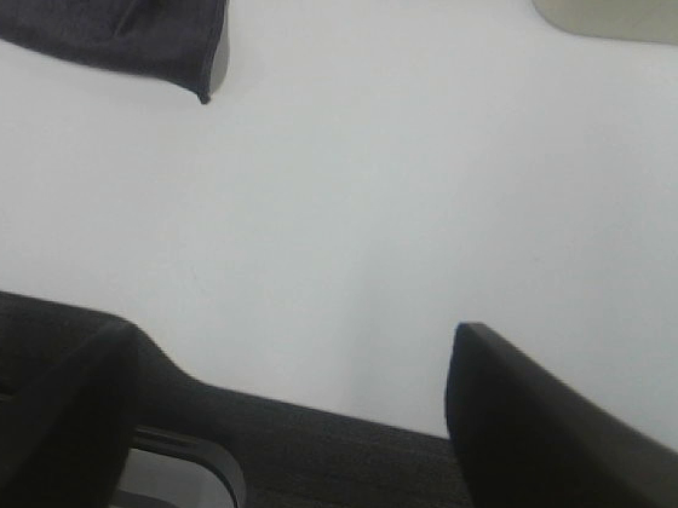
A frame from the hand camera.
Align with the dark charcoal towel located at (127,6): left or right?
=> Left
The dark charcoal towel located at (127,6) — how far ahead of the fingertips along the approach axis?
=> 0.266 m
